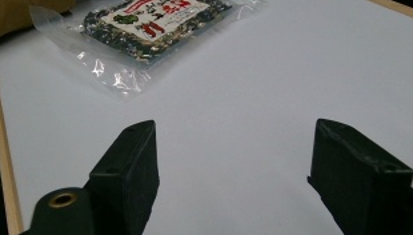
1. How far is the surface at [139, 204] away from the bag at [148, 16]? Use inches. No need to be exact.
The distance is about 14 inches.
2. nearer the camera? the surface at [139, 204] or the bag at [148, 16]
The nearer one is the surface at [139, 204].
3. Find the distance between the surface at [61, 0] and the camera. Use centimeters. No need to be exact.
It's roughly 42 centimeters from the lens.
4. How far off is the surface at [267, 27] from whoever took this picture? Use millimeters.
It's roughly 392 millimeters from the lens.
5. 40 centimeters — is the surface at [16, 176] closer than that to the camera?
yep
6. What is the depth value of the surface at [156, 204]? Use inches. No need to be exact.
The camera is 8 inches from the surface at [156, 204].
